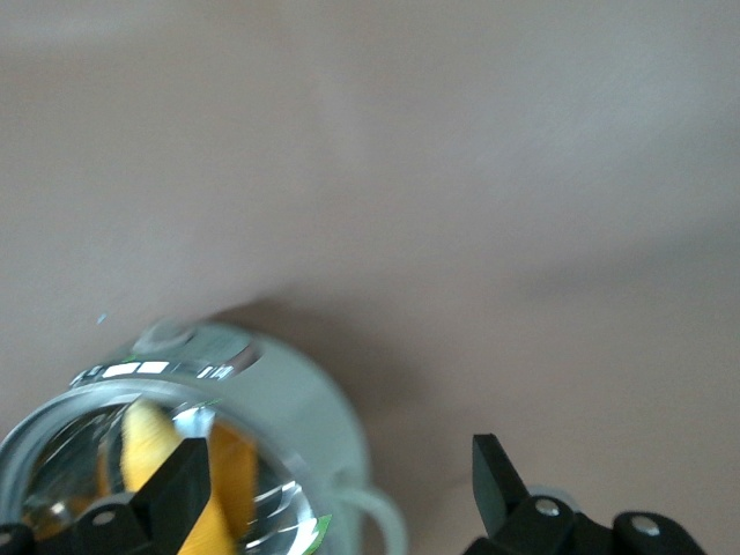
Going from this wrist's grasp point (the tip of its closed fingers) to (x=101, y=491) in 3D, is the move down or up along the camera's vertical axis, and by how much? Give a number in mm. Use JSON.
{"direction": "down", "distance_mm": 83}

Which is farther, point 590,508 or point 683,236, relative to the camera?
point 590,508

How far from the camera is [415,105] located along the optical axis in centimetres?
34.8

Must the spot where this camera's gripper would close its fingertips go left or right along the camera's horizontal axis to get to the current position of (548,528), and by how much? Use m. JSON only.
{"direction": "right", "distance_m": 0.049}

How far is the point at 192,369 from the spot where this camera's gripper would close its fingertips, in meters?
0.15

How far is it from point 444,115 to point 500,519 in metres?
0.30

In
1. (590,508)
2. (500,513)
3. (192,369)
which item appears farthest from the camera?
(590,508)

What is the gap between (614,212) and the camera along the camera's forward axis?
34.3cm

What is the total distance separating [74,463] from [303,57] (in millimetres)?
335

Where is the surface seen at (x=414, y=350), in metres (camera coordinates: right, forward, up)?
(0.035, 0.376, -0.060)

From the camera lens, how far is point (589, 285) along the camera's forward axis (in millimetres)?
353

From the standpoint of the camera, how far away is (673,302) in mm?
348

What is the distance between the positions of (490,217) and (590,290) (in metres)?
0.10

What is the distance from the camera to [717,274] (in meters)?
0.34

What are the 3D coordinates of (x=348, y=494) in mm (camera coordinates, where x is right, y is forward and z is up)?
(-15, 280, -135)

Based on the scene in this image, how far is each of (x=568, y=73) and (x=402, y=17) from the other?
132mm

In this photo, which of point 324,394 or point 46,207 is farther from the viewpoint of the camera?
point 46,207

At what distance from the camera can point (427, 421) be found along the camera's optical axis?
38.4 cm

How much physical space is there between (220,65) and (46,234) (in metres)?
0.22

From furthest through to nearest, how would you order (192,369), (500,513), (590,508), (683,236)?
1. (590,508)
2. (683,236)
3. (192,369)
4. (500,513)

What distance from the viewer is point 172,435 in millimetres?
262

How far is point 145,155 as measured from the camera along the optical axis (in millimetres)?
375

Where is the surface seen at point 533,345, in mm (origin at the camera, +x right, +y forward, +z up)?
(131, 365, -54)

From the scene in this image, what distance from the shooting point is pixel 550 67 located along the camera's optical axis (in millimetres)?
333

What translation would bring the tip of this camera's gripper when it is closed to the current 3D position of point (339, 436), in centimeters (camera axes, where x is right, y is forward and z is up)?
(-1.4, 16.2, -5.5)

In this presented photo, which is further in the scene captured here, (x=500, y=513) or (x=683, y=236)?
(x=683, y=236)

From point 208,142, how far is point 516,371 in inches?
12.50
